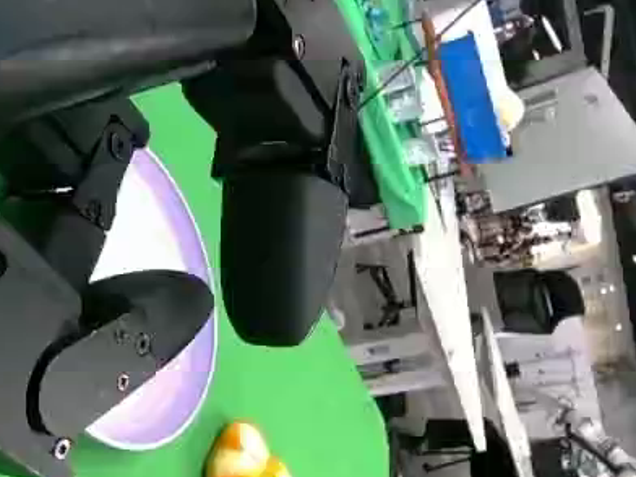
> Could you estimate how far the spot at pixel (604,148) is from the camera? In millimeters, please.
1476
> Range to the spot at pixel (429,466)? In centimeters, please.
344.1
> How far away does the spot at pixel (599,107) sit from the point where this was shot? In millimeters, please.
1540
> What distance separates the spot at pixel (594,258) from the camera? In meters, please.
4.407
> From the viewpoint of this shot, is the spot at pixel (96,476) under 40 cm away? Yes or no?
yes
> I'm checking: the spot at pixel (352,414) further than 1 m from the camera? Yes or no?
no
